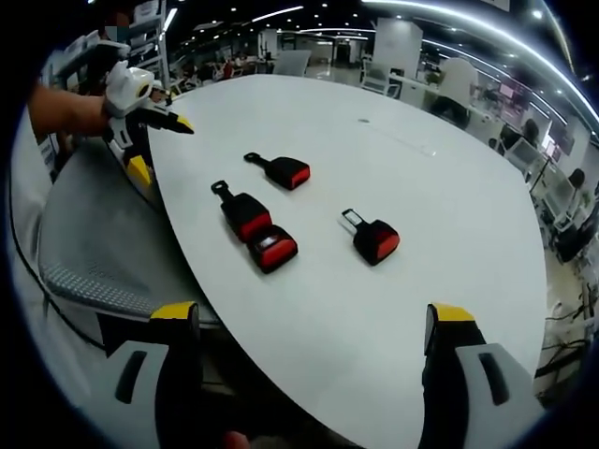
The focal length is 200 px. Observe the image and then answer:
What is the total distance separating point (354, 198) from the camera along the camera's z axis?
32.7 cm

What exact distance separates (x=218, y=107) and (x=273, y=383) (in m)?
0.900

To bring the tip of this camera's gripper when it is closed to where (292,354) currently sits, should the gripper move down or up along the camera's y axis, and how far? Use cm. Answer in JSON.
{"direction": "down", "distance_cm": 6.6}

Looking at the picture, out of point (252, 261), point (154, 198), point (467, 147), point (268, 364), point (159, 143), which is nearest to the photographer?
point (268, 364)

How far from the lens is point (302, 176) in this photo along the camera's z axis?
13.11 inches

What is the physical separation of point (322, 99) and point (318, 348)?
0.865 metres

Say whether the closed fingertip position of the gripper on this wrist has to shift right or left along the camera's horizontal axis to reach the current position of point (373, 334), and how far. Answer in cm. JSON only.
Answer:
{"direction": "right", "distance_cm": 6.9}

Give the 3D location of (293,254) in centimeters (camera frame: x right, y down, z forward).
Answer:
(-1.4, 3.6, 23.7)

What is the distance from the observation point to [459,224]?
0.981ft

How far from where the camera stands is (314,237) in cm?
26.8

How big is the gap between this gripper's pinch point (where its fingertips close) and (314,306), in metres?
0.082

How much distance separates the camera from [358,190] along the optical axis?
13.52 inches

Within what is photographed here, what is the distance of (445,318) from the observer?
2.79 inches

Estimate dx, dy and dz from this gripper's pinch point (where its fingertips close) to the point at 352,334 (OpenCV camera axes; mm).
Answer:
(45, 53, 56)

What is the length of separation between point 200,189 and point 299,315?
11.10 inches

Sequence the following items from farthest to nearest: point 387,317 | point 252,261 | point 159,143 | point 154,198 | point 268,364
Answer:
point 159,143 → point 154,198 → point 252,261 → point 387,317 → point 268,364

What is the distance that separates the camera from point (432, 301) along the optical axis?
20.2 centimetres

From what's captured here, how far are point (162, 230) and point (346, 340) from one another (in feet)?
1.010

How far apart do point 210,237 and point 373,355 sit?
0.839 ft

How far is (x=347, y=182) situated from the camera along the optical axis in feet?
1.171

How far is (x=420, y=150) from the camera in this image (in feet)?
1.688

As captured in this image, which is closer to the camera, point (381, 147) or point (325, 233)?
point (325, 233)

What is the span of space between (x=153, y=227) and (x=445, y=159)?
0.786 m

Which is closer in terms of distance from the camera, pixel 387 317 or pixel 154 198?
pixel 387 317

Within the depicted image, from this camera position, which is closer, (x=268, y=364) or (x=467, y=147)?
(x=268, y=364)

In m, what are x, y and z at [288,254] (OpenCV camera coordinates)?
(-0.020, 0.035, 0.232)

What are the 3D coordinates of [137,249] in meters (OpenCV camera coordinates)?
(-0.269, 0.039, 0.231)
